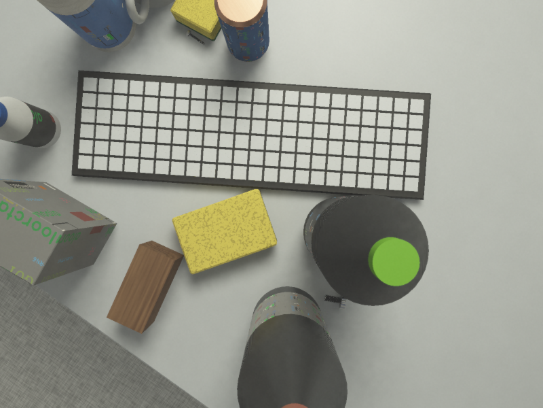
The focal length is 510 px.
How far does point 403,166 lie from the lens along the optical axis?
61.8cm

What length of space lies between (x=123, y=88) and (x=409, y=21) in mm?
362

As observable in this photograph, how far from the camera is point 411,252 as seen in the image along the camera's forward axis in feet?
1.07

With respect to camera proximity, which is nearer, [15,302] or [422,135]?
[422,135]

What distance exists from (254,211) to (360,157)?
14.6 centimetres

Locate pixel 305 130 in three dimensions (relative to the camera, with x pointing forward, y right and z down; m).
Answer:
(0.619, 0.042, -0.089)

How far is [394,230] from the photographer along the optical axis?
0.36m

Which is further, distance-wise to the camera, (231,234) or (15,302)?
(15,302)

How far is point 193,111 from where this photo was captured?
24.43 inches

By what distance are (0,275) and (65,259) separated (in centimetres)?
100.9

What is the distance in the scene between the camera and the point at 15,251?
48.2 centimetres

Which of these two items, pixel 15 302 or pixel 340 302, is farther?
pixel 15 302

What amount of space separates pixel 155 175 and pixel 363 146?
0.26m

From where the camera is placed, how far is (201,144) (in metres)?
0.62

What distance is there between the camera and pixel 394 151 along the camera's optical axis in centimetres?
61.8

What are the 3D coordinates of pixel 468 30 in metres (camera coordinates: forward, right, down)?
(0.632, 0.245, -0.215)

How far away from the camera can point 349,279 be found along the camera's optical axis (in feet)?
1.23
